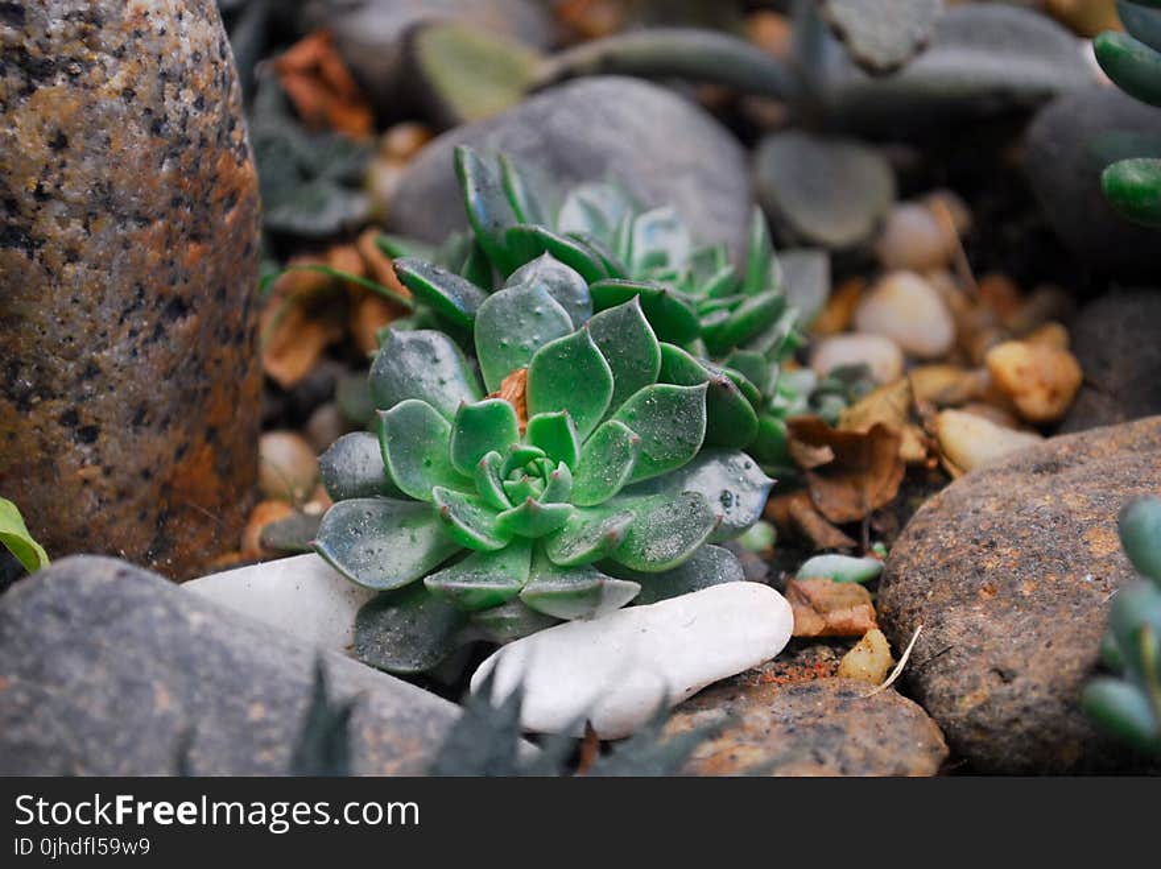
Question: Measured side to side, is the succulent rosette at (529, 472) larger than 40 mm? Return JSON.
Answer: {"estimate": true}

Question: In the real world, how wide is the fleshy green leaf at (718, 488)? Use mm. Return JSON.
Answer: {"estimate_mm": 20}

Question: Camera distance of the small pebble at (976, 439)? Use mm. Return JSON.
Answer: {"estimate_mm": 456}

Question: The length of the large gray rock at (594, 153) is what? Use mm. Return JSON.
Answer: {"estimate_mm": 97}

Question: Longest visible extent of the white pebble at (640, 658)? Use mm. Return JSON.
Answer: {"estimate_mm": 67}

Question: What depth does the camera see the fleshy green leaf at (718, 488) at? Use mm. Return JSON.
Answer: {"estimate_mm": 388}

